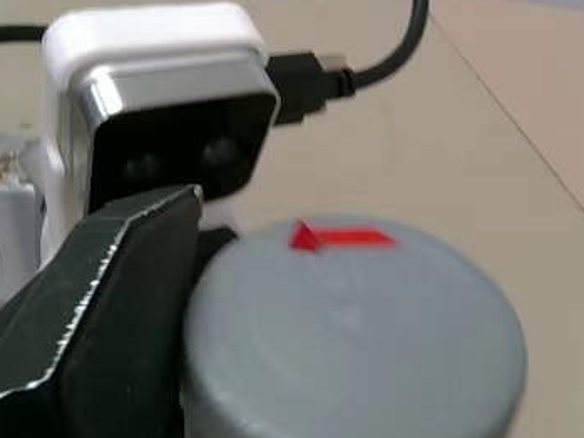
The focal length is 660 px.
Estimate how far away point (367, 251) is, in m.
0.096
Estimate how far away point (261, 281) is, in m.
0.089
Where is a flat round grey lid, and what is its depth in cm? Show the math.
Location: (353, 326)
Endpoints: (184, 321), (519, 400)
Span in pixels = sqrt((519 - 184)^2 + (400 - 321)^2) = 344 px
Real span ≈ 4.3 cm
Distance from the camera = focal length * real span / span in pixels = 660 * 4.3 / 344 = 8.2 cm
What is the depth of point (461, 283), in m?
0.094
